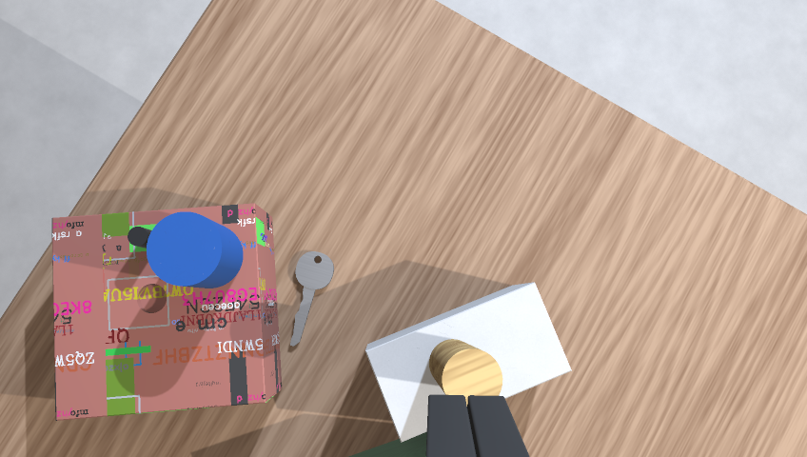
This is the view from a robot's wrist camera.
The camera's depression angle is 83°.
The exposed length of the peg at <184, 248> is 4.0 cm.
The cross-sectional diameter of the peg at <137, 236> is 0.8 cm.
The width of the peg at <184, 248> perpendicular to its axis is 3.0 cm.
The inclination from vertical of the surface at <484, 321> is 90°.
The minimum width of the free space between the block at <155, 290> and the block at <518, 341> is 4.6 cm.
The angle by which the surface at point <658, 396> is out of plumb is 90°.
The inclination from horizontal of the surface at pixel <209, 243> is 0°.
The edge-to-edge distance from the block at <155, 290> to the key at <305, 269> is 0.6 cm.
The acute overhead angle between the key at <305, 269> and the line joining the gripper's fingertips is 75°.
